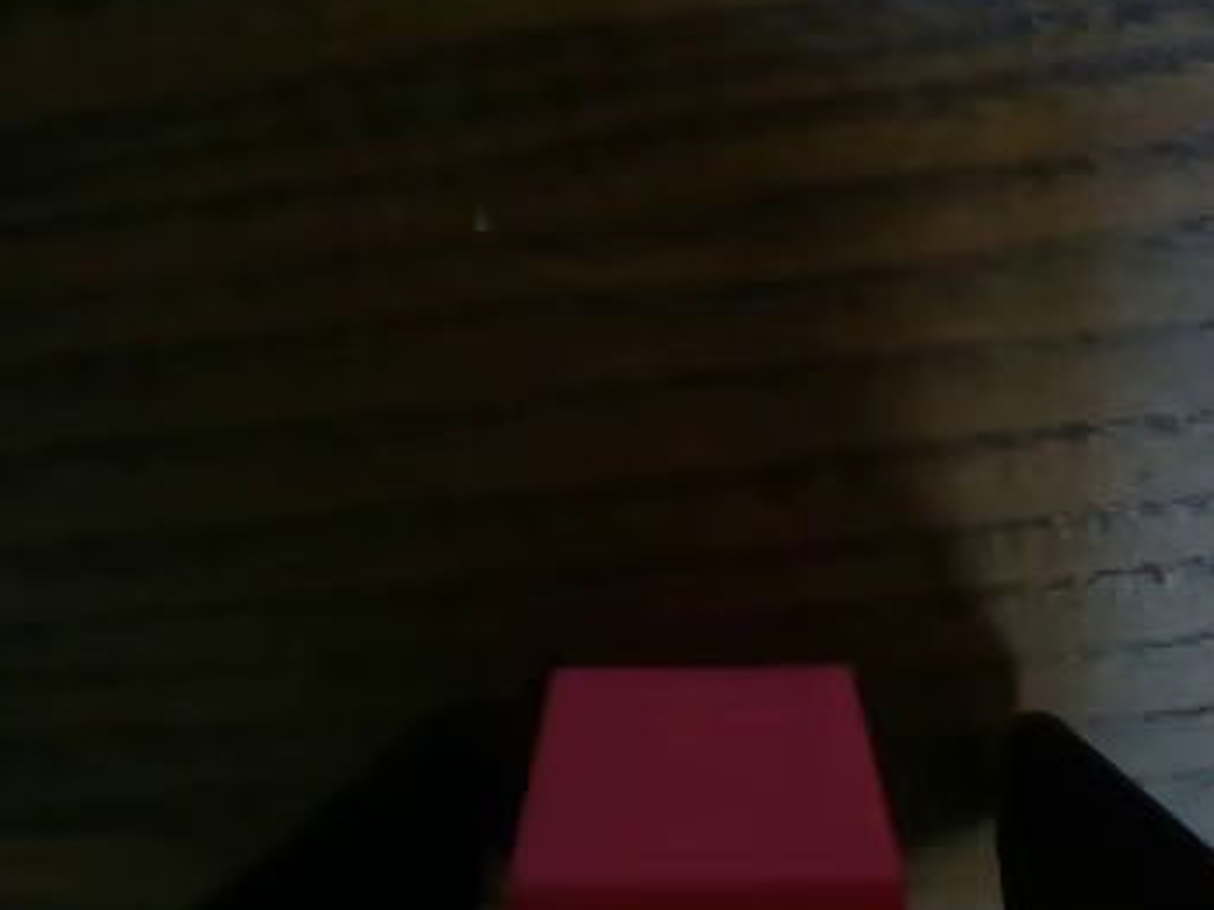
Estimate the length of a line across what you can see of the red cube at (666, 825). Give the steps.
Actual span ≈ 2.5 cm
Edge pixels: (523, 825), (886, 825)
Span in the image = 886 - 523 = 363 px
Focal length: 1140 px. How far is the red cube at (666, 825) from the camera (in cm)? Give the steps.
Distance = focal length × actual span / span in the image = 1140 × 2.5 / 363 = 7.9 cm
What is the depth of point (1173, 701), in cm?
10.1
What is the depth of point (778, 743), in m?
0.09
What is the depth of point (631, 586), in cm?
9.5
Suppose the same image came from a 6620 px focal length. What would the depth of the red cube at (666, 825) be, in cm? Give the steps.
Distance = focal length × actual span / span in the image = 6620 × 2.5 / 363 = 45.6 cm
